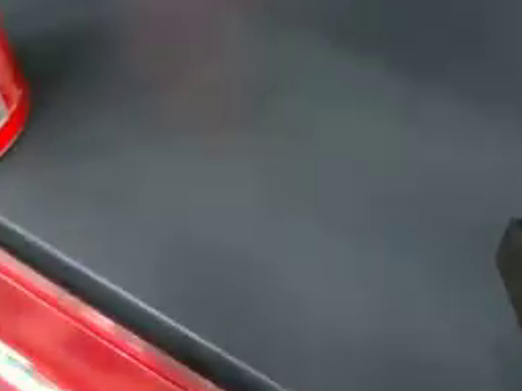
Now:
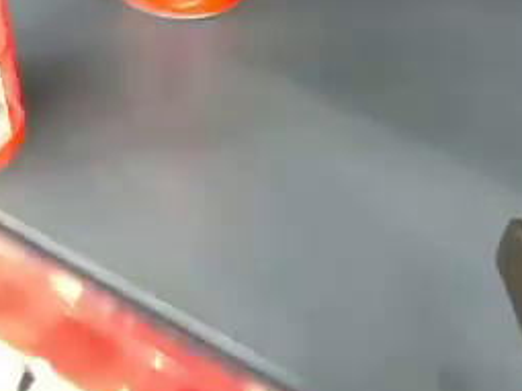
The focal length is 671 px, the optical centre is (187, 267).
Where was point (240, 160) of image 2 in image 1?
[242, 129]
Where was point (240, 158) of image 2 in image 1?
[242, 127]
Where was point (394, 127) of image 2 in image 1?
[437, 78]
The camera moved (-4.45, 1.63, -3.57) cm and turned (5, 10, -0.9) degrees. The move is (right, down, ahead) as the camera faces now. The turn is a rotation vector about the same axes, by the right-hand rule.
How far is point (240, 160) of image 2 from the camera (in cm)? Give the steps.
In image 1: (242, 129)
Lens distortion: small
Without the rotation = (242, 129) rotated by (-5, -10, 0.9) degrees = (126, 189)
Shift in x = 126 - 240 = -114 px
Pixels from centre = 126 - 187 = -61 px
Depth = (focal length * move right - pixels from centre * move ahead) / shift = (671 * (-4.45) - (-61) * (-3.57)) / (-114) = (-2985.95 - 217.77) / (-114) = -3203.72 / (-114) = 28.1 cm
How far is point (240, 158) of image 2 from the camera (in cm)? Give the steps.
In image 1: (242, 127)
Lens distortion: small
Without the rotation = (242, 127) rotated by (-5, -10, 0.9) degrees = (126, 187)
Shift in x = 126 - 240 = -114 px
Pixels from centre = 126 - 187 = -61 px
Depth = (focal length * move right - pixels from centre * move ahead) / shift = (671 * (-4.45) - (-61) * (-3.57)) / (-114) = (-2985.95 - 217.77) / (-114) = -3203.72 / (-114) = 28.1 cm
